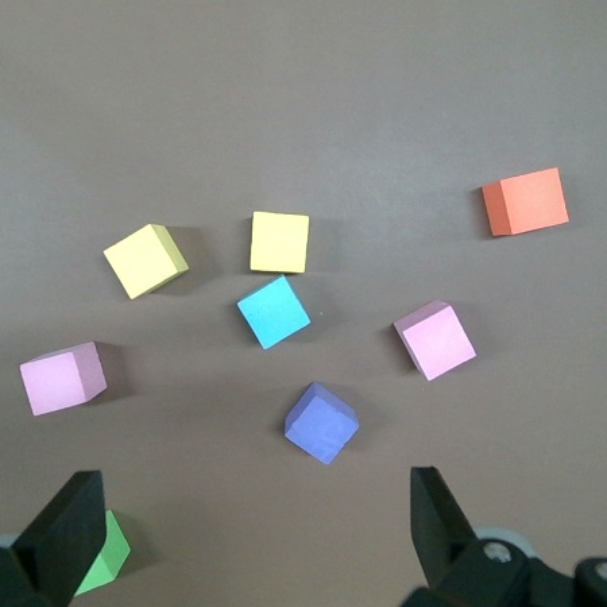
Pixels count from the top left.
Would turning the camera left reduce the error in centring the pink block near column 432, row 333?
no
Scrolling through this picture from its lower end, which of the purple block near column 321, row 424 or the cyan block near column 273, row 310 do you come across first?
the purple block
If the purple block near column 321, row 424 were nudged slightly rightward in the image, would it get farther sideways from the pink block near column 432, row 333?
no
Suppose the purple block near column 321, row 424 was the goal and the gripper had been traveling to the left as the camera sees it. Has it overshot or stopped short?
overshot
